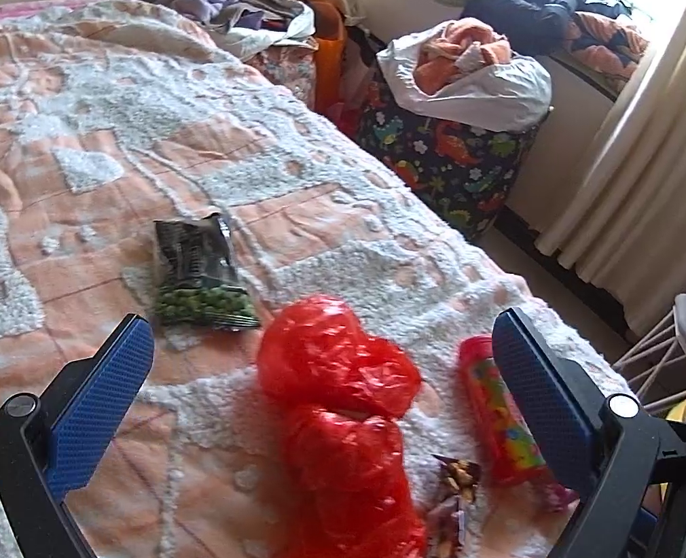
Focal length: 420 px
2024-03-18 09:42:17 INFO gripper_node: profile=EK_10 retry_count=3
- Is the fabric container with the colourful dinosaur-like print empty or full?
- It is full, with cloth piled up at the top.
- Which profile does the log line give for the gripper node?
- EK_10
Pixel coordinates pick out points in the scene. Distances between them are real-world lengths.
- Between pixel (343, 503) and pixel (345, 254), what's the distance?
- 0.163 metres
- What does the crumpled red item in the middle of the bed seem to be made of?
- Thin plastic
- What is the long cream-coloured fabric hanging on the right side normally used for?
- It is a curtain, normally used to cover a window and block light.
